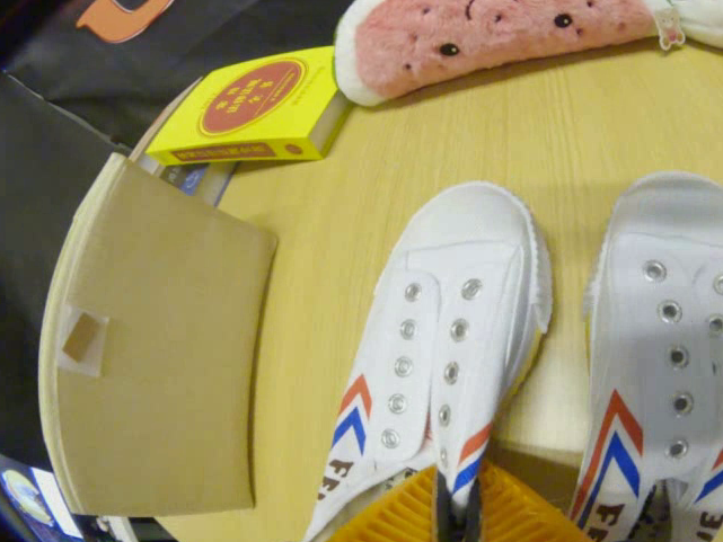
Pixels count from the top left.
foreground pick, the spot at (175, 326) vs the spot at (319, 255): spot at (175, 326)
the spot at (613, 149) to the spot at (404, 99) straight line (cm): 19.7
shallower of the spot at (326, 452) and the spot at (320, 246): spot at (326, 452)
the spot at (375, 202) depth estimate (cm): 25.6
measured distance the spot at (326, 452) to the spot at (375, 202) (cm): 19.3
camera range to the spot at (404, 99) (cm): 29.8
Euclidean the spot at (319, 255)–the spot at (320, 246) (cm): 0.9
